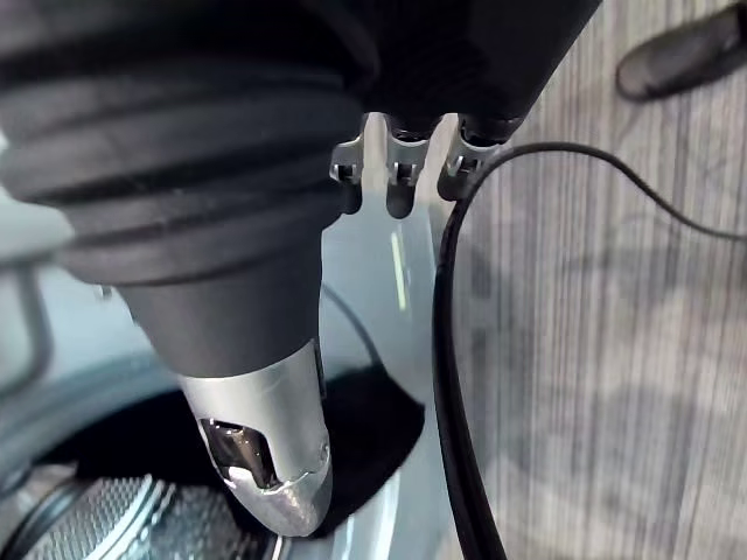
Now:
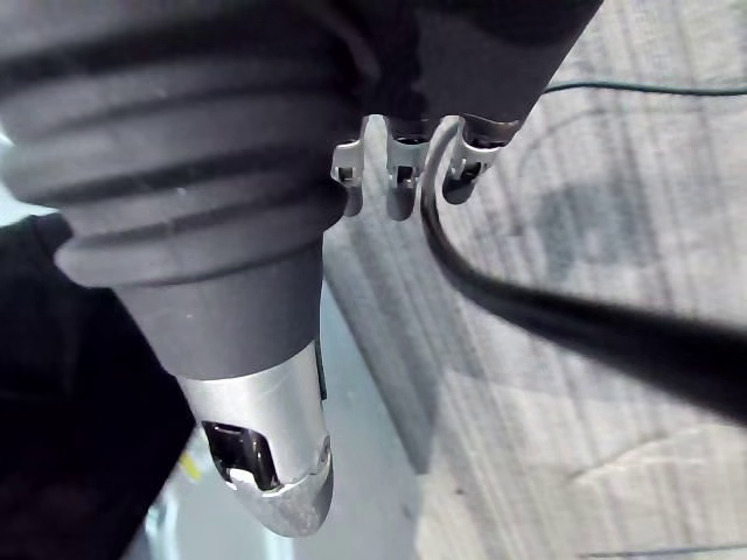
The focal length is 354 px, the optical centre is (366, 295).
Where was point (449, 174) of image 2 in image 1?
on the gripper
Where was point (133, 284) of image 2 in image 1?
on the gripper
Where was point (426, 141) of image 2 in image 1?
on the gripper
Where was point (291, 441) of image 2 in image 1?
on the gripper
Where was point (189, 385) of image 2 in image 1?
on the gripper
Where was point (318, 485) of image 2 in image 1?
on the gripper
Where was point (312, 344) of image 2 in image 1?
on the gripper
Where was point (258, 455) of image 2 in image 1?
on the gripper
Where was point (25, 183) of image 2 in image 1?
on the gripper
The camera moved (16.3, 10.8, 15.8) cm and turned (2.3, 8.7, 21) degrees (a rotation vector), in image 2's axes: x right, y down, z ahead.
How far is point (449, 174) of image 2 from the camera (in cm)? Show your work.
In image 1: it moves with the camera, so can't triangulate
Depth ≈ 17.2 cm
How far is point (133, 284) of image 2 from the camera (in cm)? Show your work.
In image 1: it moves with the camera, so can't triangulate
Depth ≈ 5.9 cm
